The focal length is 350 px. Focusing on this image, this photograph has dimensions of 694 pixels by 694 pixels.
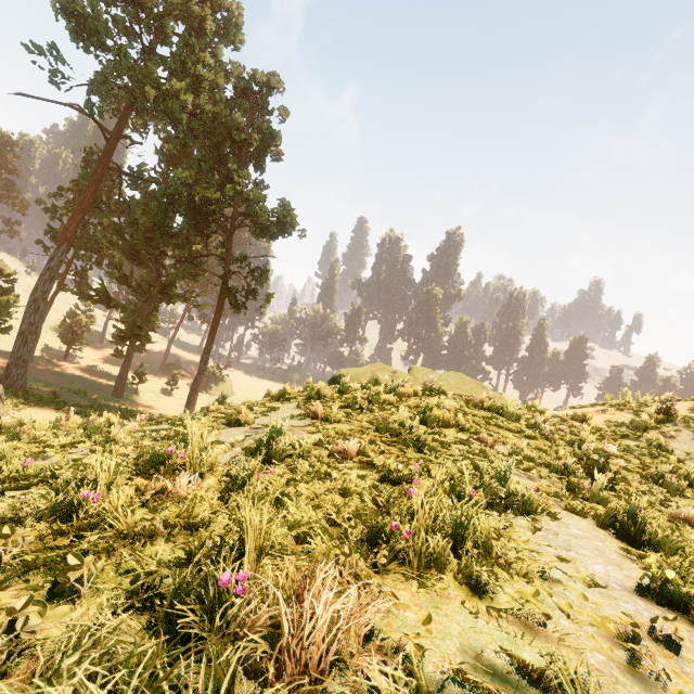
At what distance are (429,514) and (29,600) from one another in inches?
72.6

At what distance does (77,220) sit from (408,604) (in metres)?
34.0

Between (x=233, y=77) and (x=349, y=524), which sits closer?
(x=349, y=524)

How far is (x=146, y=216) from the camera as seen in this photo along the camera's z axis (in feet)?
115

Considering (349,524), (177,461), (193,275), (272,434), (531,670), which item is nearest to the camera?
(531,670)

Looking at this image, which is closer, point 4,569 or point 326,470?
point 4,569

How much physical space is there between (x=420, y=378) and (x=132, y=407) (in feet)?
99.6

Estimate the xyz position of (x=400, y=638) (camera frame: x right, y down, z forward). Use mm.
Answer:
(190, 1030, 1228)

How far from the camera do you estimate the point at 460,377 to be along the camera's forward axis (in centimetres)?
1595

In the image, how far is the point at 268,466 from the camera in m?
3.37

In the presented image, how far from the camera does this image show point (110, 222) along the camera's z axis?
38750 millimetres

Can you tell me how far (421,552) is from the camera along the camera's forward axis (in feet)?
6.73

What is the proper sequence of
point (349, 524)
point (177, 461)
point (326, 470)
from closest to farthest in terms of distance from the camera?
point (349, 524) < point (177, 461) < point (326, 470)

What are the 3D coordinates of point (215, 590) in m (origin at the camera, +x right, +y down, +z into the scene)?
(-0.48, 0.88, 1.26)

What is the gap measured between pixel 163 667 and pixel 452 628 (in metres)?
1.10

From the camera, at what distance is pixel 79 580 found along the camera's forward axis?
1335 millimetres

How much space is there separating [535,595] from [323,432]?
3.48 m

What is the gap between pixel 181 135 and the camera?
80.0 ft

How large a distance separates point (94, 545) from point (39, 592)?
1.14ft

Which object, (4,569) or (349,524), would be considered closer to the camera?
(4,569)

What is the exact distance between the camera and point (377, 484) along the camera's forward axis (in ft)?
10.6

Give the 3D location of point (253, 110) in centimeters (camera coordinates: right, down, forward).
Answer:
(-808, -2042, 2991)

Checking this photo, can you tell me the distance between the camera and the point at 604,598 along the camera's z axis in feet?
6.98
